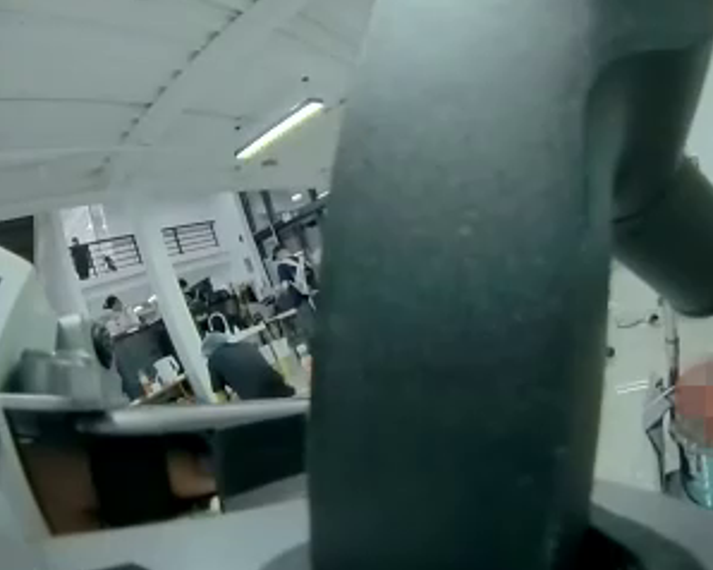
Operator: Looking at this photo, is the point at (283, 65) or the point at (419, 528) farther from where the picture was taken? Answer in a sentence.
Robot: My answer is the point at (283, 65).
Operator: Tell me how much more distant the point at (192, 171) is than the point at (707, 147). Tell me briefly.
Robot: Around 2.10 m, I think.
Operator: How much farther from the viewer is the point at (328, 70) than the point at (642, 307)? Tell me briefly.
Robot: 1.18 m behind.
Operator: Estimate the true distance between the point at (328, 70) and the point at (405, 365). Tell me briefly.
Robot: About 3.85 m apart.
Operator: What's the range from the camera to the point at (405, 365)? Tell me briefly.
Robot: Roughly 0.05 m.
